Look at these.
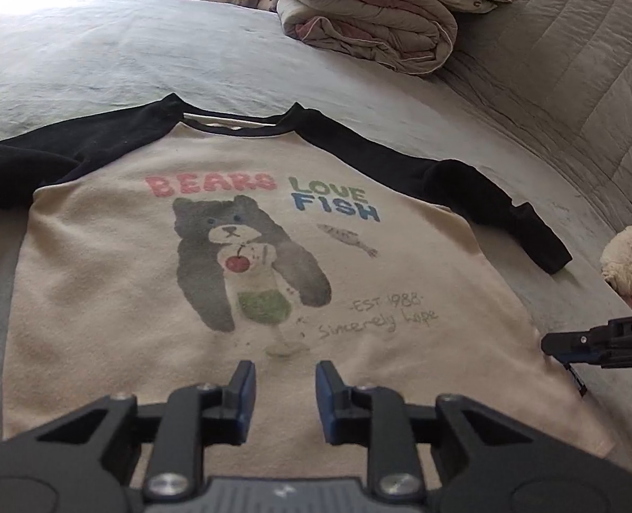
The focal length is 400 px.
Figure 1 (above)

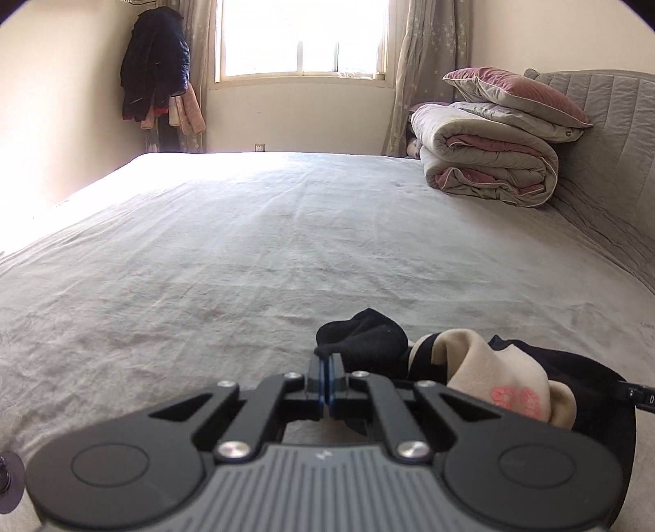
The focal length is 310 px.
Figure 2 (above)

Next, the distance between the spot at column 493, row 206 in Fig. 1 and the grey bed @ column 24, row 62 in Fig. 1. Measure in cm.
Roughly 66.7 centimeters.
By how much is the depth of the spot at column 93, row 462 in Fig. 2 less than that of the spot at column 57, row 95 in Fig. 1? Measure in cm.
30.8 centimeters.
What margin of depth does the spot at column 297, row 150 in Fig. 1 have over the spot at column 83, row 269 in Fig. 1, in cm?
Roughly 20.5 centimeters.
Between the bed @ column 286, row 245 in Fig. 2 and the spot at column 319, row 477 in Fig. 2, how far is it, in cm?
Roughly 52.8 centimeters.
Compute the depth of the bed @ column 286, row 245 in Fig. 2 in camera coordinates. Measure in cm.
Roughly 56.4 centimeters.
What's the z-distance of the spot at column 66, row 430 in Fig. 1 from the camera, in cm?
Roughly 7.0 centimeters.
